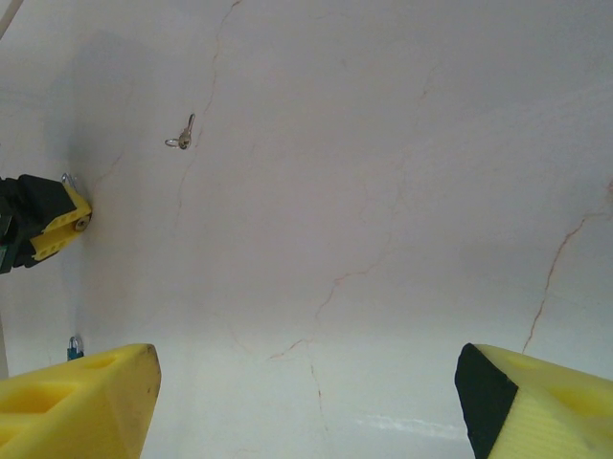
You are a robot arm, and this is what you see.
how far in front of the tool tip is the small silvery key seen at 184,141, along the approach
24.3 cm
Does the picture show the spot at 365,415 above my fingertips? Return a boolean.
False
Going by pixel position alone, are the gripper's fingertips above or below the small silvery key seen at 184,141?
Below
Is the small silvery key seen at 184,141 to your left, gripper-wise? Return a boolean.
True
